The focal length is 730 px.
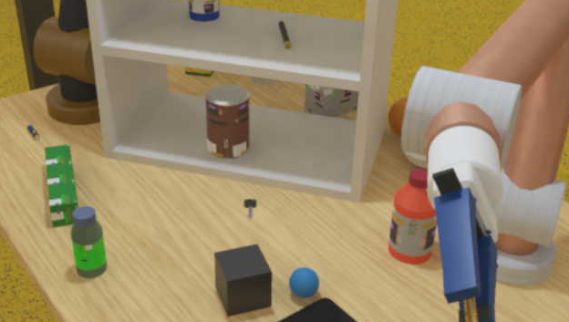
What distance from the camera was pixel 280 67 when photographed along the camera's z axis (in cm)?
110.9

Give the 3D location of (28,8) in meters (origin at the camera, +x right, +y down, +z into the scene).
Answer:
(-0.849, -0.505, 2.406)

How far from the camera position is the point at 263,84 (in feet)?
5.077

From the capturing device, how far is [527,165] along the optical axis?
97.9 centimetres

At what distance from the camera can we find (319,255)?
3.507ft

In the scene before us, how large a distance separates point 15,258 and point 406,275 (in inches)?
51.38

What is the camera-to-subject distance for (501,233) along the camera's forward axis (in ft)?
3.346

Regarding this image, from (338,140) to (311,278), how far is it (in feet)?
1.332

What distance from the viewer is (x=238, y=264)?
3.135ft

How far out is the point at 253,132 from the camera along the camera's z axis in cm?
133.8

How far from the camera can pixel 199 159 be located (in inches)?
49.45

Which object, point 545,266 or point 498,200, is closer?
point 498,200

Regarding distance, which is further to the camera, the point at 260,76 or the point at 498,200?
the point at 260,76

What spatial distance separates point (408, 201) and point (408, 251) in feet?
0.263

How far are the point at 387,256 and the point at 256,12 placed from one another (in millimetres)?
513

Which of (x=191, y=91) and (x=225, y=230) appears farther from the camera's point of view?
(x=191, y=91)

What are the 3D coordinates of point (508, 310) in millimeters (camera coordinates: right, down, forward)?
(298, 199, 982)
